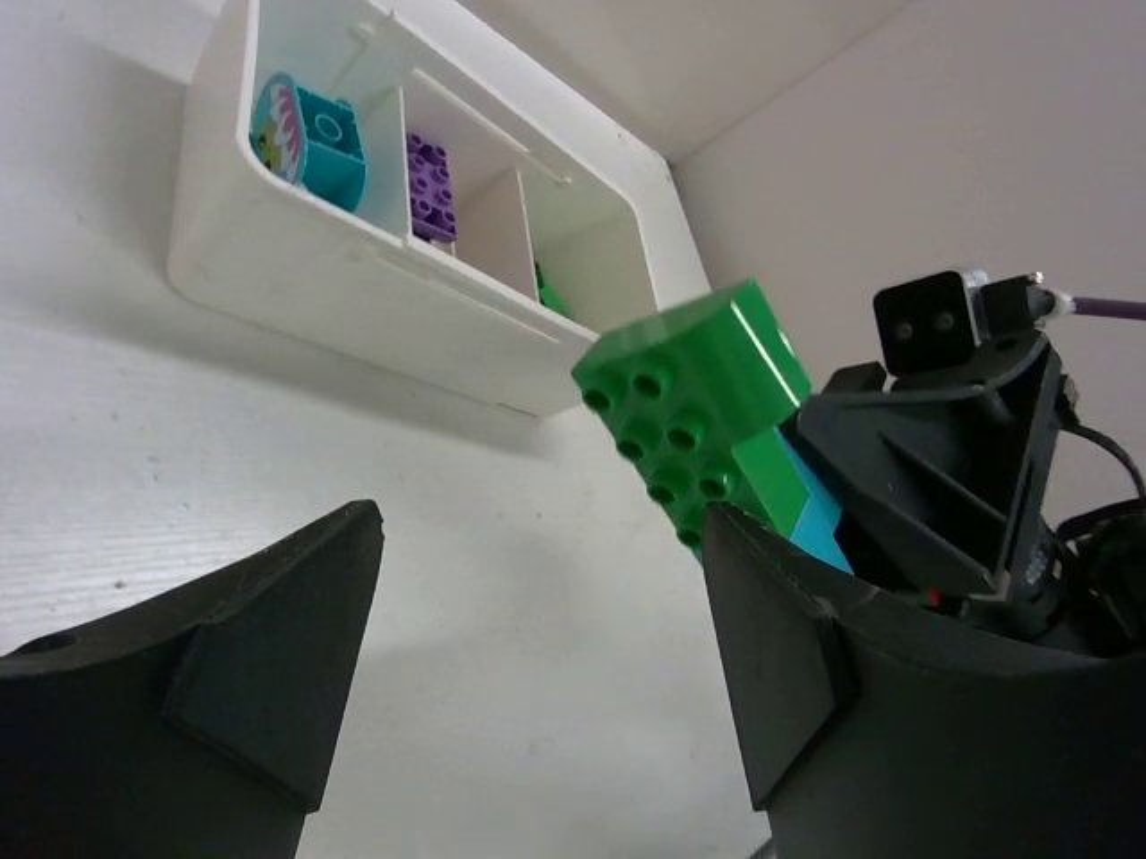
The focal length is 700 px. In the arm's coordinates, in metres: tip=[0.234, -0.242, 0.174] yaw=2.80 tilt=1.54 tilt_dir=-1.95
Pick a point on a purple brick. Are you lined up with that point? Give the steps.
Purple brick: at (432, 195)
Spot straight below the gripper: (188, 682)
Offset right in the image ≈ 0.025 m
Offset up in the image ≈ 0.254 m
Image right, in the arm's axes = (cos(yaw), sin(yaw)) = (cos(2.80), sin(2.80)) = (-0.942, 0.335)
Image up, in the arm's axes = (-sin(yaw), cos(yaw)) = (-0.335, -0.942)
Move = offset right × image right + offset up × image up = 0.025 × (-0.942, 0.335) + 0.254 × (-0.335, -0.942) = (-0.109, -0.231) m
Target = tip + move = (0.234, -0.242) + (-0.109, -0.231) = (0.125, -0.473) m
Distance to move = √((-0.109)² + (-0.231)²) = 0.255 m
Lined up (within 0.02 m)? 0.255 ≥ 0.02, so no
